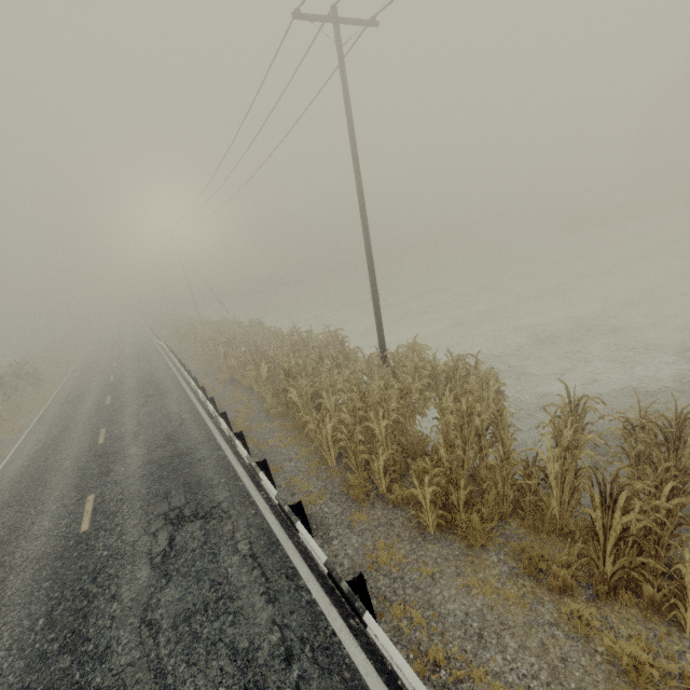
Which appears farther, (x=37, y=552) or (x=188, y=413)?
(x=188, y=413)

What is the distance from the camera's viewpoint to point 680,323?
12.8 m

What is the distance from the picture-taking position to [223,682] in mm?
4520

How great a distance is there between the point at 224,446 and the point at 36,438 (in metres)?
11.5

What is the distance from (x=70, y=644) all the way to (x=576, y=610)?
752cm

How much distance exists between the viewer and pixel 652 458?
5.77 m

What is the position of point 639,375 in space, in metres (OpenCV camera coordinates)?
(8.58, 0.89, 10.04)

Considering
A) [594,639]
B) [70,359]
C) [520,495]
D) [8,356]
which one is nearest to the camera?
[594,639]

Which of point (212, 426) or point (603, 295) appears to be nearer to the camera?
point (212, 426)

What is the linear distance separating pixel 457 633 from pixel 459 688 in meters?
0.60

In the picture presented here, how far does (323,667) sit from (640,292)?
70.3 feet

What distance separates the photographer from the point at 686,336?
11719mm

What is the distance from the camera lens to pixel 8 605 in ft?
21.7

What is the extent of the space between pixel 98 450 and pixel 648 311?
22.8m

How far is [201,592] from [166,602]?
581 millimetres

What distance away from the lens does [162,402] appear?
53.4ft

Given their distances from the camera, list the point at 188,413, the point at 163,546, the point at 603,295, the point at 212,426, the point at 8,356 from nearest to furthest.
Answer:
the point at 163,546
the point at 212,426
the point at 188,413
the point at 603,295
the point at 8,356

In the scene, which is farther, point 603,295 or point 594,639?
point 603,295

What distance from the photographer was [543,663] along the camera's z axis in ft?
13.6

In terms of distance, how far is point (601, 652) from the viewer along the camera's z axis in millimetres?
4113

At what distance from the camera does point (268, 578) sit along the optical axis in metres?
5.92

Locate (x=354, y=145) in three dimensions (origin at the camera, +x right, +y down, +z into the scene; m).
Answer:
(0.31, -6.80, 11.73)
